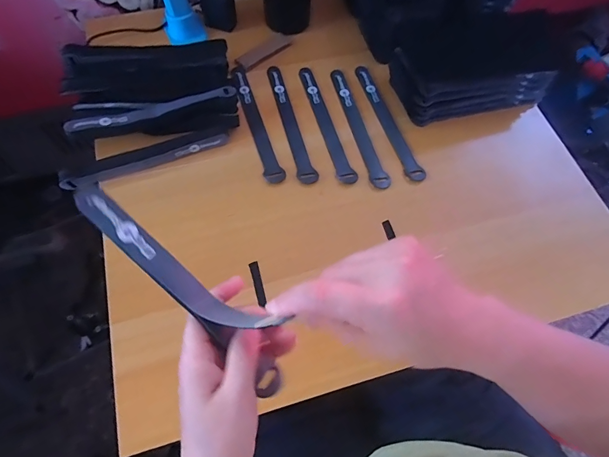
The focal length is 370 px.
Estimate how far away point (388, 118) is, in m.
0.491
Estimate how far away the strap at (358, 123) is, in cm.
48.9
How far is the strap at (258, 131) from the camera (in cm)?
48.9
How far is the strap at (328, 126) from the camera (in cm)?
49.1
